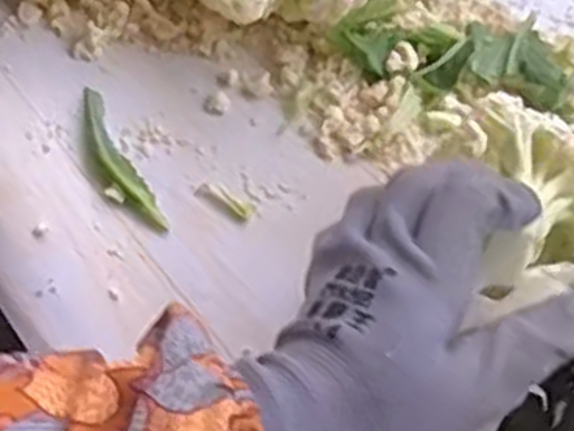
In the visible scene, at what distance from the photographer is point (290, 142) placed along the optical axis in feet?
1.812

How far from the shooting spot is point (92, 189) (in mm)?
527

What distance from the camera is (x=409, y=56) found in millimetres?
560

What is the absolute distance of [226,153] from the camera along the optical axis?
0.550 m

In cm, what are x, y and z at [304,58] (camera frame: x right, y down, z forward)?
(0.9, -9.2, 56.8)

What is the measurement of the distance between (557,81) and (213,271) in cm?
21.1

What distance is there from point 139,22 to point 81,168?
10.2cm

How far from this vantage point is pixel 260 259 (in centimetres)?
52.7

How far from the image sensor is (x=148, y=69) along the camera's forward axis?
1.861 ft

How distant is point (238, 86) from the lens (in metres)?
0.564

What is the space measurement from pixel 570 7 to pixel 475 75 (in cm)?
8.9

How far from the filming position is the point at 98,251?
0.515 meters

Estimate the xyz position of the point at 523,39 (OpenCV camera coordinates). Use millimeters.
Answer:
(131, -99, 561)

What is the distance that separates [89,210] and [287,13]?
161 millimetres

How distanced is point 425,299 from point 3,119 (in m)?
0.280

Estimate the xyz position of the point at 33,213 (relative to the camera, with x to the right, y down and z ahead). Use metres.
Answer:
(-0.138, -0.001, 0.515)

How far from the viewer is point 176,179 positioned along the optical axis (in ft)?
1.773

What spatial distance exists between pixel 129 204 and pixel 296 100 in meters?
0.114
